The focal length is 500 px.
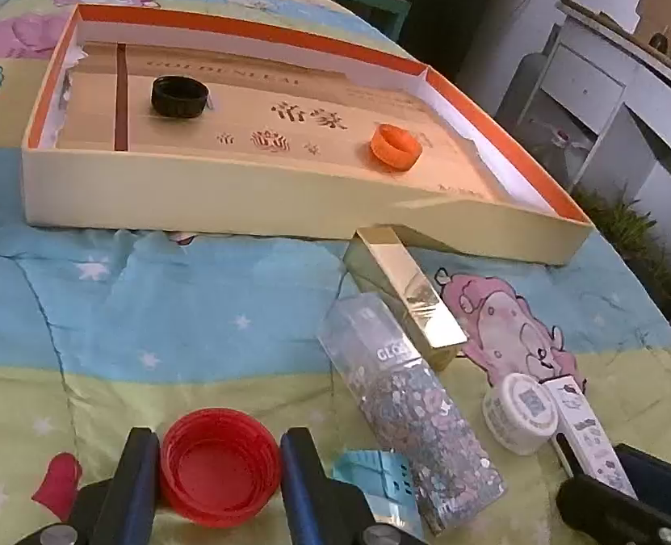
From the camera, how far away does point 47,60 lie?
27.0cm

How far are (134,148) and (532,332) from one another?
0.669ft

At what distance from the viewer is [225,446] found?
119 mm

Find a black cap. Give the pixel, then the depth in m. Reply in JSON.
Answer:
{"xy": [180, 96], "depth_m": 0.248}

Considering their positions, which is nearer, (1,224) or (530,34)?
(1,224)

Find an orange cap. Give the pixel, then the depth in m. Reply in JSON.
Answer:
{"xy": [396, 147], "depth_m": 0.295}

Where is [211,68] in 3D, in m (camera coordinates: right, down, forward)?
(-0.080, -0.144, 0.317)

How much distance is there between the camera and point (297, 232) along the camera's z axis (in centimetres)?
20.2

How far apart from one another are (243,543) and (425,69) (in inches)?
16.23

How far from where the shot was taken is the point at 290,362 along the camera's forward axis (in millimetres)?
156

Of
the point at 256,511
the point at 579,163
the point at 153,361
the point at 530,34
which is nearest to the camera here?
the point at 256,511

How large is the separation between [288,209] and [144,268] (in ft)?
0.200

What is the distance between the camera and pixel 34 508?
0.298ft

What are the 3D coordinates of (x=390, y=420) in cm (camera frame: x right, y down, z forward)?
(1.7, 4.3, 14.2)

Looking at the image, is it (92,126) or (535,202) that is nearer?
(92,126)

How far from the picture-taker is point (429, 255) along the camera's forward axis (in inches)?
9.17

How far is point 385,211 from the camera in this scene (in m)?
0.210

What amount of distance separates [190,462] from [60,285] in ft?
0.245

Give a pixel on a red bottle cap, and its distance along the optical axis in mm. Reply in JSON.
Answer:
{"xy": [220, 462], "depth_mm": 117}

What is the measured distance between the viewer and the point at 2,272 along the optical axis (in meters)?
0.136
